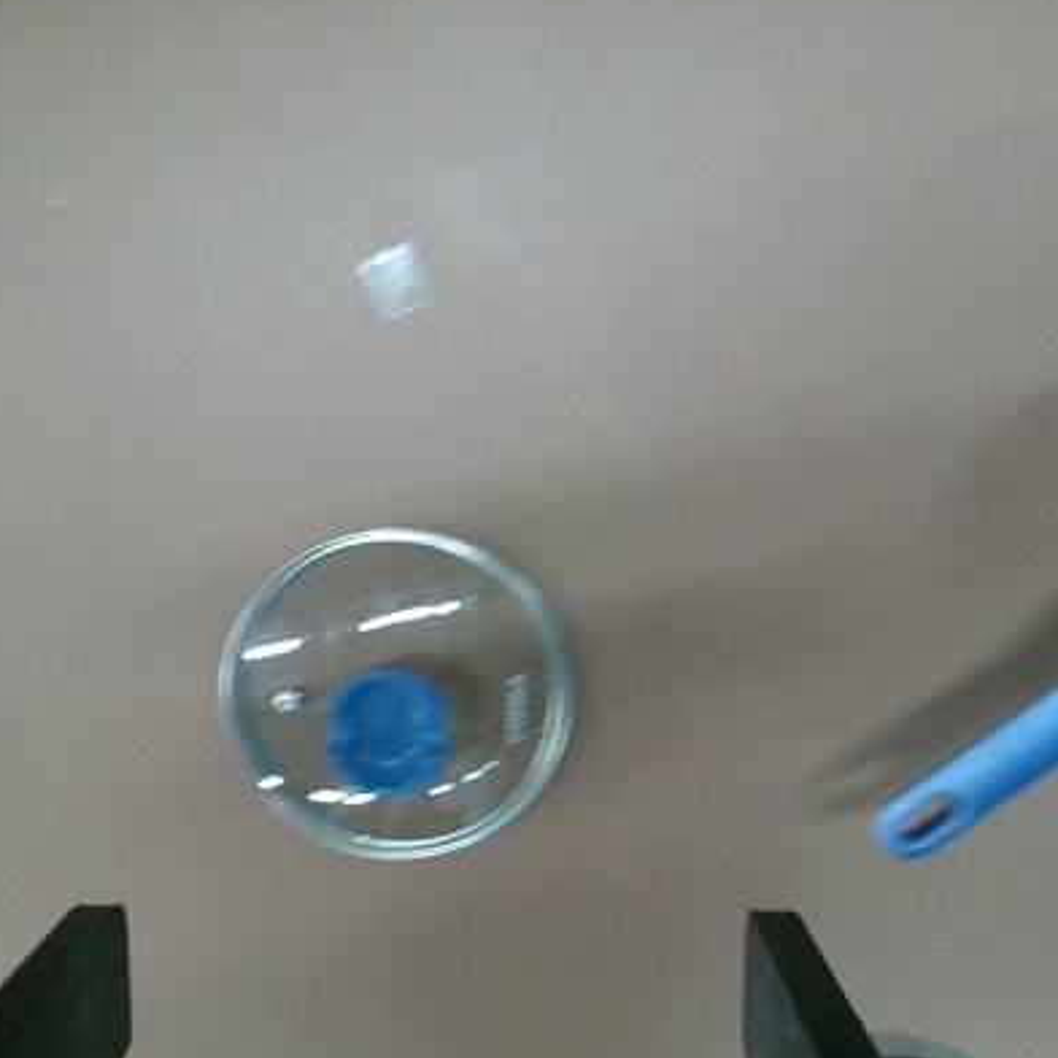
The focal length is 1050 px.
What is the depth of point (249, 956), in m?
0.55
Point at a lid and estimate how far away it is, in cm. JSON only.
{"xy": [395, 684], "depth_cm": 47.4}
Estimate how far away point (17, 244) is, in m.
0.49
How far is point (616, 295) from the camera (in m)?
0.49
